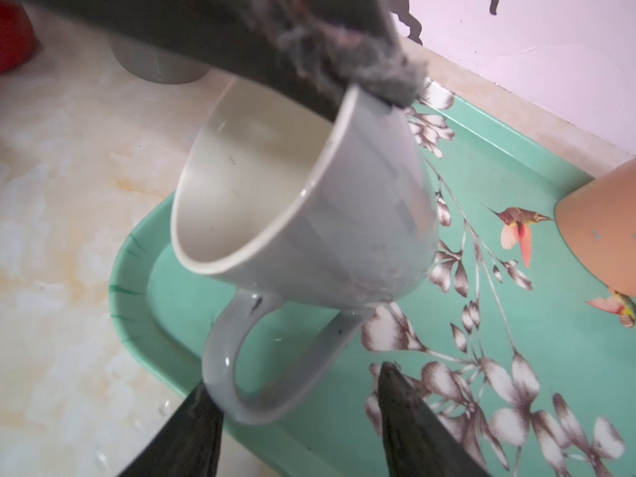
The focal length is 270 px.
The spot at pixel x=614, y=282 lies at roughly 22 centimetres from the camera.
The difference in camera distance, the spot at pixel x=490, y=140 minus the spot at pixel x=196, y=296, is 14 centimetres.
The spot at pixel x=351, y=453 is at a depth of 13 centimetres.
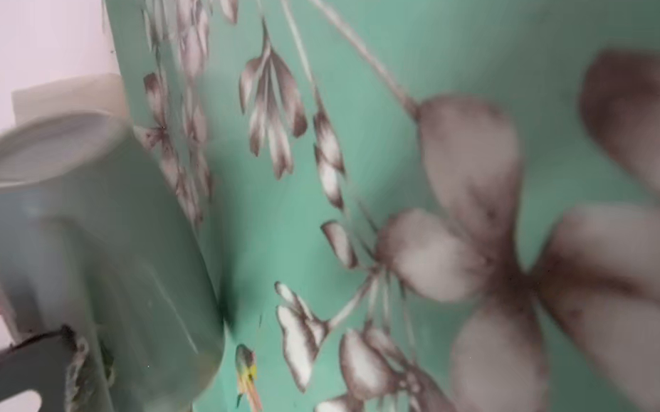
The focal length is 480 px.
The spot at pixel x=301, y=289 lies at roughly 14 centimetres from the camera.
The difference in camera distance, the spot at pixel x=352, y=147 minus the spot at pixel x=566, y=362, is 4 centimetres.
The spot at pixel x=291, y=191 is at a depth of 14 centimetres.
